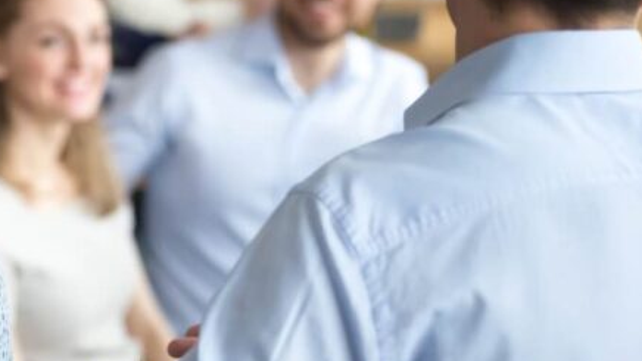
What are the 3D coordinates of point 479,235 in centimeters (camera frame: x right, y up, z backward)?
(10, -3, -121)

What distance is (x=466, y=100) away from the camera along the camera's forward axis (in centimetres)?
132

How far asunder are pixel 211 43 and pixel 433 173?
2.40m

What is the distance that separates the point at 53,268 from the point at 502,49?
5.65 feet

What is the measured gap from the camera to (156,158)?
3517mm

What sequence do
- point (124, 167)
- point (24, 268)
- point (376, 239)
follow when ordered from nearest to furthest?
point (376, 239) < point (24, 268) < point (124, 167)

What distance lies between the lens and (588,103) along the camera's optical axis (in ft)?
4.29

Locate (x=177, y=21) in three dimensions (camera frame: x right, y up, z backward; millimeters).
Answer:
(-345, 382, -4686)

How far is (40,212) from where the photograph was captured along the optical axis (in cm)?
294

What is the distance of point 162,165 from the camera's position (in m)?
3.53

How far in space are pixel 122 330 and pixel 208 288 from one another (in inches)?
18.3

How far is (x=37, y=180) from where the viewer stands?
9.78 ft

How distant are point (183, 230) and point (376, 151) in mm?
2293

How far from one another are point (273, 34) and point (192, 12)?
1.19m

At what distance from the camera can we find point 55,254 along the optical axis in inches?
116

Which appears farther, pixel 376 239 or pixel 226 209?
pixel 226 209

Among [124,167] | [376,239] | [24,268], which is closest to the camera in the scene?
[376,239]

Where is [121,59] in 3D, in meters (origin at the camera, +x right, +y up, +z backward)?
(-0.45, 0.27, -4.40)

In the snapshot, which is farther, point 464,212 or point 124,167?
point 124,167

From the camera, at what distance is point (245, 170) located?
3.50 metres

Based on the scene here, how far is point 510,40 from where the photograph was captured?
130 centimetres

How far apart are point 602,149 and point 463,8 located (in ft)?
0.47
